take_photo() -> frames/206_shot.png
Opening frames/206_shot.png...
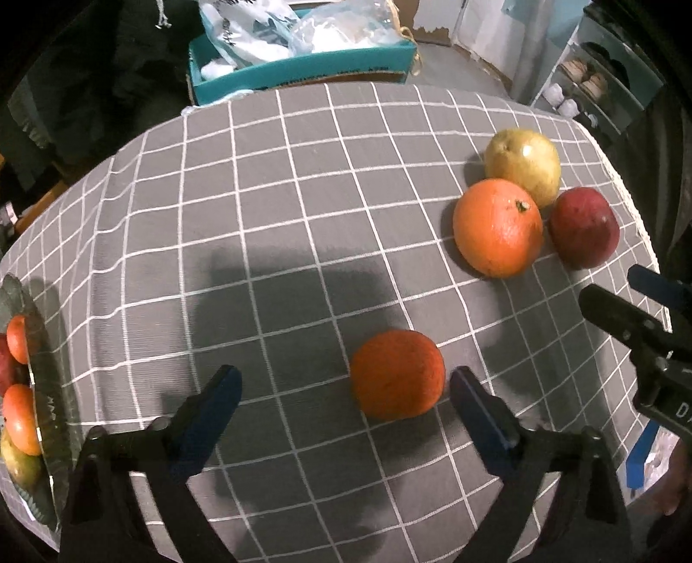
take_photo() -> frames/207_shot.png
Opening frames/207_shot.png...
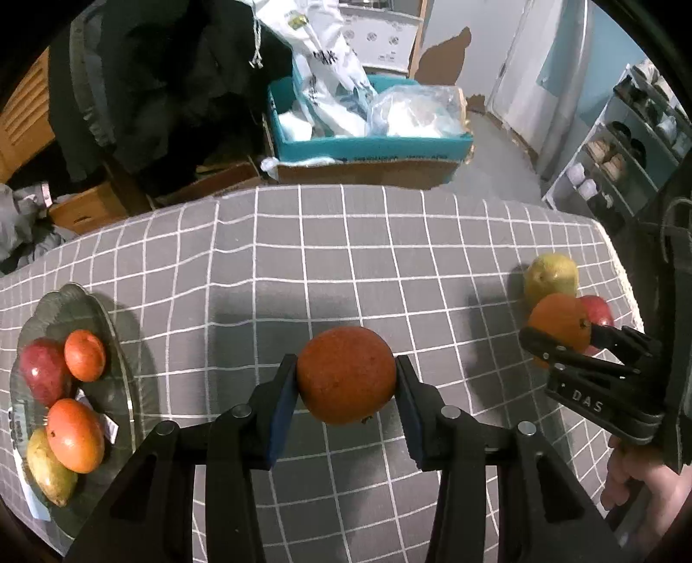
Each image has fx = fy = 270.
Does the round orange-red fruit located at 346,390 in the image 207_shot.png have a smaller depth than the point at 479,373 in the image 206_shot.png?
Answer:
Yes.
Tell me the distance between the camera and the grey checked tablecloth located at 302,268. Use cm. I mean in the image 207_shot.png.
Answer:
21.1
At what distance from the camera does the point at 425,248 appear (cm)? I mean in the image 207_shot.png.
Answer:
24.4
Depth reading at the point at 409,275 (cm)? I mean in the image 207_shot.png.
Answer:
23.2
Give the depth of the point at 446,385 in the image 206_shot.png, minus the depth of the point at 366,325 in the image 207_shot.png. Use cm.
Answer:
-6.7
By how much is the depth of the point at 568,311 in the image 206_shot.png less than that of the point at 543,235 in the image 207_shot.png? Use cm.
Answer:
11.2
